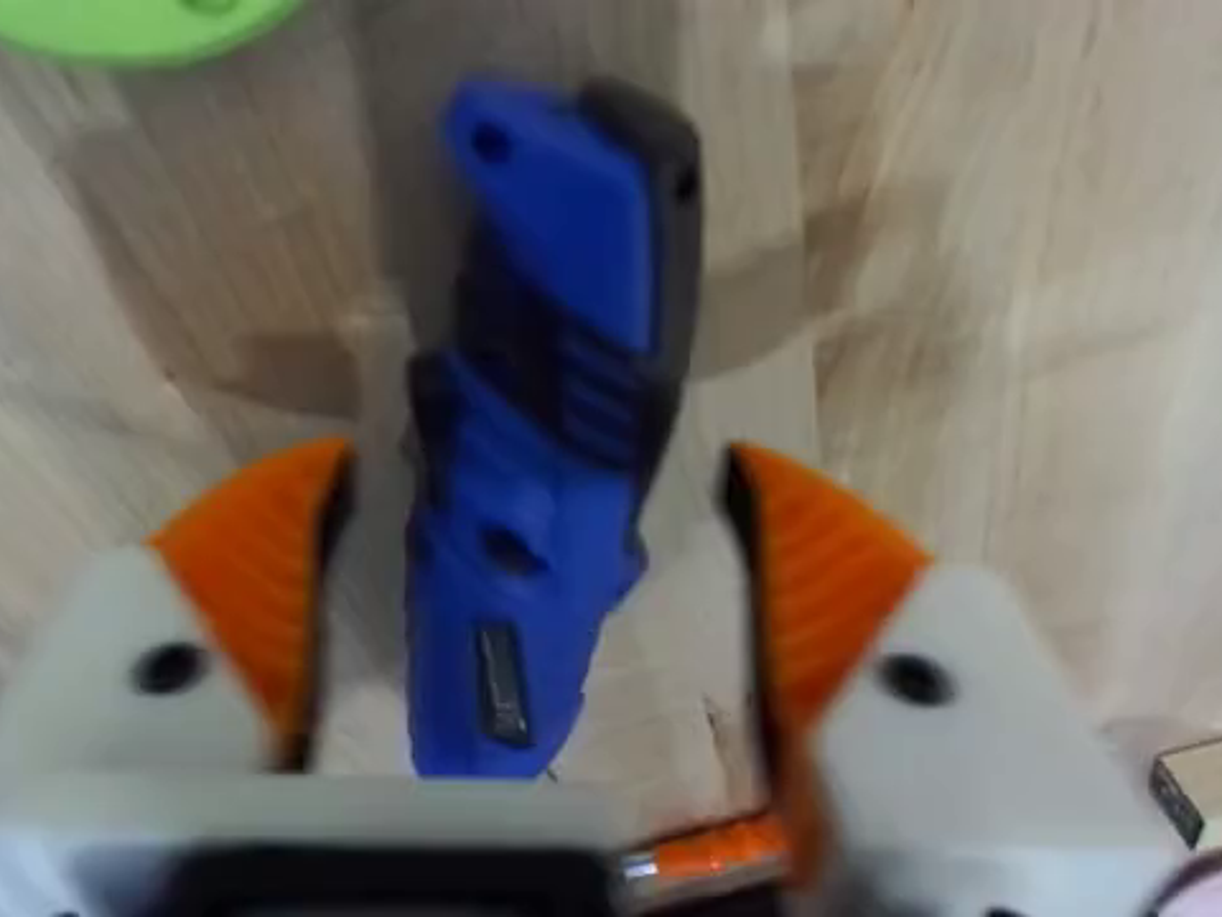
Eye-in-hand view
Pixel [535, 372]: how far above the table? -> 4.2cm
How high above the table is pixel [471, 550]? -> 4.8cm
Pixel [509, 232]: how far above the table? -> 3.4cm
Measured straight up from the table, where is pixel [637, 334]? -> 4.8cm
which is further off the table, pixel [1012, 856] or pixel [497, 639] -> pixel [1012, 856]
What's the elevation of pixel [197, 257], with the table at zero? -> 0.0cm
